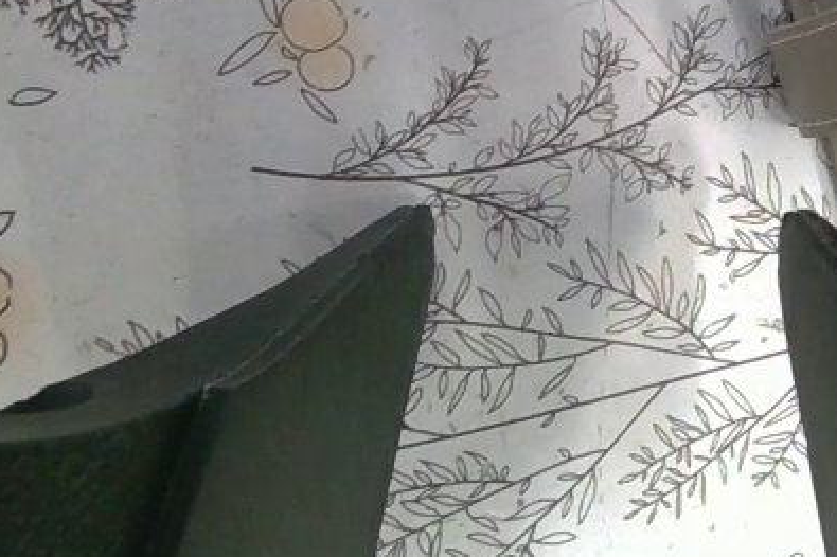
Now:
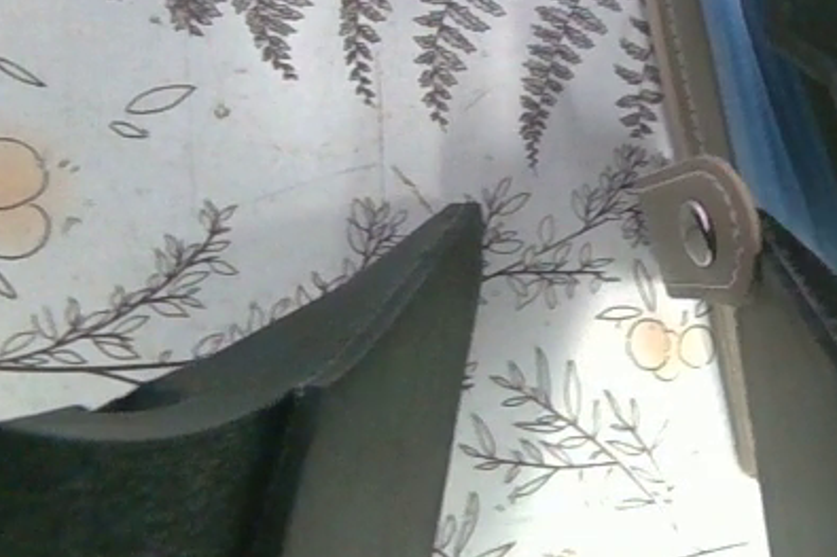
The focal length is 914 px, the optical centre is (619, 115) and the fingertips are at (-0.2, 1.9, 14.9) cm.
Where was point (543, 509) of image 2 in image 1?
[757, 287]
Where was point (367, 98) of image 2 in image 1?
out of view
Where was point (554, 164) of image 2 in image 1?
out of view
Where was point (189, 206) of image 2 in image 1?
[455, 42]
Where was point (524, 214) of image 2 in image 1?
[722, 37]
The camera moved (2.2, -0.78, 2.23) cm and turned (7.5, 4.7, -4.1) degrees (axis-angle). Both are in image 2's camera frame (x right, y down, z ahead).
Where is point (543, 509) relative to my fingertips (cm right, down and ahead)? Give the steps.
Same point in image 1: (757, 287)
Lens distortion: small
Without the rotation = (757, 287) rotated by (-7.5, -4.7, 4.1) degrees = (667, 420)
Parallax in x = 667 - 543 = 124 px
Pixels from centre = 667 - 619 = 48 px
Depth = (focal length * move right - pixels from centre * move ahead) / parallax = (914 * 2.2 - 48 * 2.23) / 124 = (2010.8 - 107.04) / 124 = 1903.76 / 124 = 15.4 cm
Right of the camera = (x - centre x) * depth / focal length = (543 - 619) * 15.4 / 914 = -1.3 cm
Down from the camera = (y - centre y) * depth / focal length = (509 - 115) * 15.4 / 914 = 6.6 cm
From the fingertips = (right, down, depth) - fingertips = (-1.3, 6.6, 15.4) - (-0.2, 1.9, 14.9) = (-1.1, 4.7, 0.5) cm
Between the fingers? no
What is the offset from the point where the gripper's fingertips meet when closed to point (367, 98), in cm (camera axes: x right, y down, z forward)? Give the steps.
Same point in image 1: out of view, so can't triangulate
Estimated depth: about 14.7 cm
Right of the camera = (x - centre x) * depth / focal length = (367 - 619) * 14.7 / 914 = -4.1 cm
Down from the camera = (y - centre y) * depth / focal length = (98 - 115) * 14.7 / 914 = -0.3 cm
From the fingertips = (right, down, depth) - fingertips = (-4.1, -0.3, 14.7) - (-0.2, 1.9, 14.9) = (-3.9, -2.2, -0.2) cm
Between the fingers? maybe
